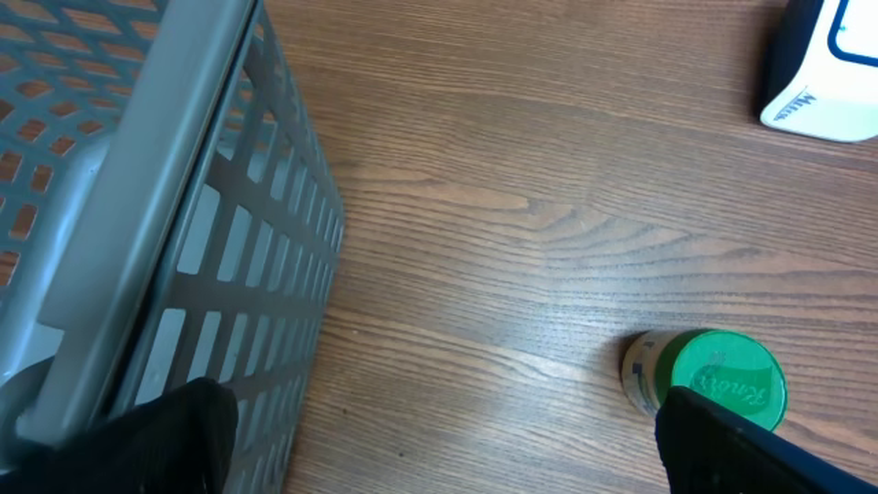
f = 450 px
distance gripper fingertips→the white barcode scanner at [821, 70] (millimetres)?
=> 385 millimetres
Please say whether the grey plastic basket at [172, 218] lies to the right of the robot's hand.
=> nope
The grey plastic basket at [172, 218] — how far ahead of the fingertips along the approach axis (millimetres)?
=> 17 millimetres
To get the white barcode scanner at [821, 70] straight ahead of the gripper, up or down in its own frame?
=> up
